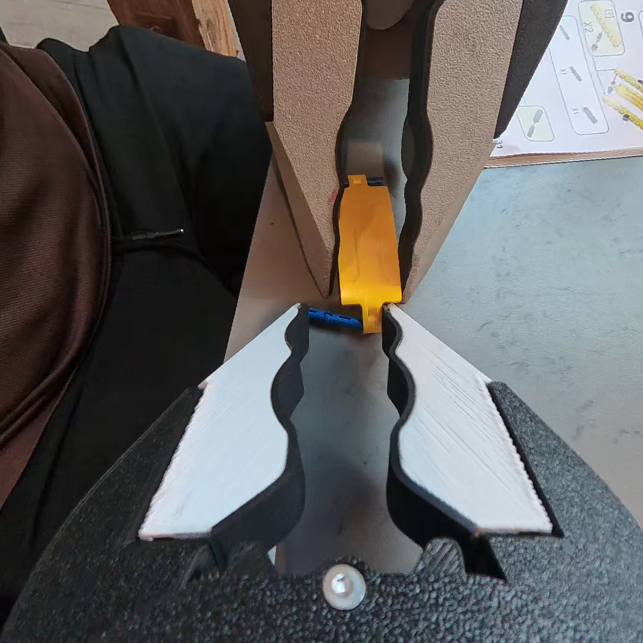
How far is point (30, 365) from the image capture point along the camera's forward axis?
21.6 centimetres

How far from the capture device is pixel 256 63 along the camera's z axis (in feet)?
0.373

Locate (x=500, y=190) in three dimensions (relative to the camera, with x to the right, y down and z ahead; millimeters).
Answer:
(85, -61, 174)

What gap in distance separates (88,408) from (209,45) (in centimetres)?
95.8

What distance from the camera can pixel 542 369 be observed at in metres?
0.148

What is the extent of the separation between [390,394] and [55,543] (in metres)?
0.083

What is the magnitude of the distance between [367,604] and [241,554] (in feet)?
0.069

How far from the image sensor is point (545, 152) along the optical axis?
0.581 ft

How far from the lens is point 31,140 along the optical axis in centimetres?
23.0

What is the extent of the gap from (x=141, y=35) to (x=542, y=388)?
1.321ft

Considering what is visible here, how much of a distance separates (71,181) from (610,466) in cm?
32.5

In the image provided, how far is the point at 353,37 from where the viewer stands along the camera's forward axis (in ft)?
0.363

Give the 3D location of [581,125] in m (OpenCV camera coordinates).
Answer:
(0.130, -0.096, 0.183)

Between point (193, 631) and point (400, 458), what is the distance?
44 millimetres

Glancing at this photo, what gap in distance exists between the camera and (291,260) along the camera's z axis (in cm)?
16.5

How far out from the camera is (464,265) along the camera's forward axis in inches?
6.42

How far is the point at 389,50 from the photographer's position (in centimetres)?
14.8

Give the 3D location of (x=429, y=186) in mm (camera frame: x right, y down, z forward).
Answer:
(37, -44, 127)
